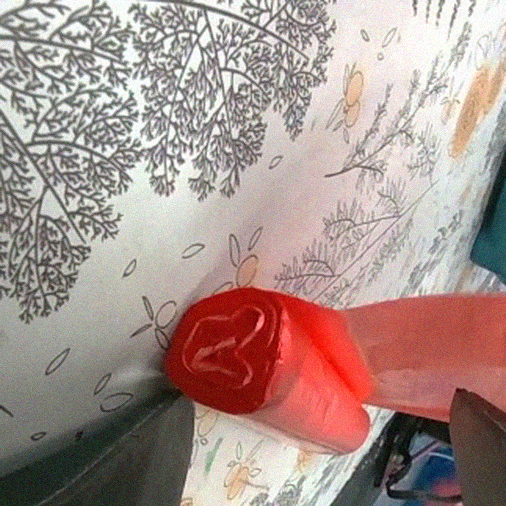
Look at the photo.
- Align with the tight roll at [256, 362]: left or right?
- Left
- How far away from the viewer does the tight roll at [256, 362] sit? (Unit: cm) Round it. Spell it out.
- Thirteen centimetres
